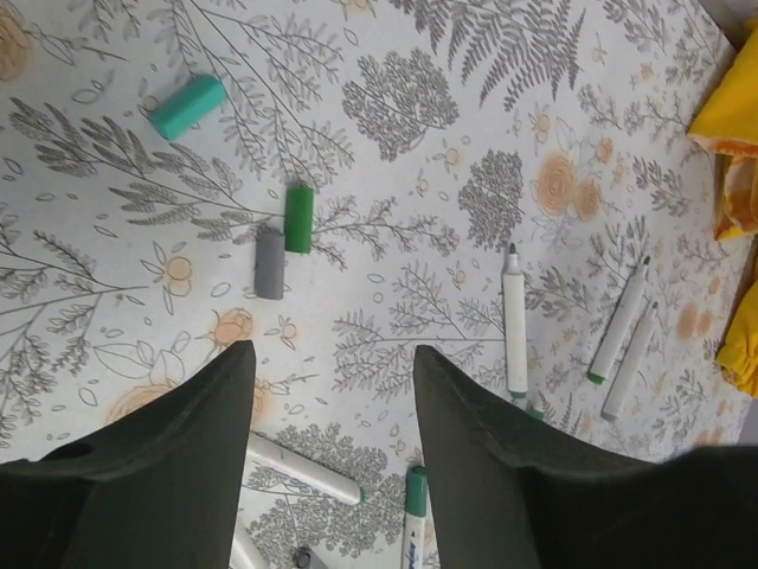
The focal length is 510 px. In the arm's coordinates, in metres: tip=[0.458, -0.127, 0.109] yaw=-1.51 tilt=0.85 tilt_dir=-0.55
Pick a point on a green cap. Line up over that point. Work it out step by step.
Green cap: pixel (299, 217)
Where the gripper would land: (218, 292)
Error right in the image ≈ 0.036 m
Error up in the image ≈ 0.034 m
Image right, in the arm's axes = (cos(yaw), sin(yaw)) = (cos(-1.51), sin(-1.51)) = (0.061, -0.998)
Image up, in the arm's axes = (-sin(yaw), cos(yaw)) = (0.998, 0.061)
Move = error right × image right + error up × image up = 0.036 × (0.061, -0.998) + 0.034 × (0.998, 0.061) = (0.036, -0.034) m
Target = tip + move = (0.458, -0.127) + (0.036, -0.034) = (0.494, -0.161) m
Distance to move = √(0.036² + (-0.034)²) = 0.050 m
Lined up before the move (within 0.02 m)? 0.050 ≥ 0.02, so no
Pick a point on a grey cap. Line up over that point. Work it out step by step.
Grey cap: pixel (269, 261)
Where the gripper would land: (218, 292)
Error right in the image ≈ 0.022 m
Error up in the image ≈ 0.014 m
Image right, in the arm's axes = (cos(yaw), sin(yaw)) = (cos(-1.51), sin(-1.51)) = (0.061, -0.998)
Image up, in the arm's axes = (-sin(yaw), cos(yaw)) = (0.998, 0.061)
Move = error right × image right + error up × image up = 0.022 × (0.061, -0.998) + 0.014 × (0.998, 0.061) = (0.015, -0.021) m
Target = tip + move = (0.458, -0.127) + (0.015, -0.021) = (0.473, -0.148) m
Distance to move = √(0.015² + (-0.021)²) = 0.026 m
Lined up before the move (within 0.02 m)? 0.026 ≥ 0.02, so no
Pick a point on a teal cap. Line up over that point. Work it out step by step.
Teal cap: pixel (188, 107)
Where the gripper would land: (218, 292)
Error right in the image ≈ -0.012 m
Error up in the image ≈ 0.079 m
Image right, in the arm's axes = (cos(yaw), sin(yaw)) = (cos(-1.51), sin(-1.51)) = (0.061, -0.998)
Image up, in the arm's axes = (-sin(yaw), cos(yaw)) = (0.998, 0.061)
Move = error right × image right + error up × image up = -0.012 × (0.061, -0.998) + 0.079 × (0.998, 0.061) = (0.078, 0.017) m
Target = tip + move = (0.458, -0.127) + (0.078, 0.017) = (0.536, -0.110) m
Distance to move = √(0.078² + 0.017²) = 0.080 m
Lined up before the move (within 0.02 m)? 0.080 ≥ 0.02, so no
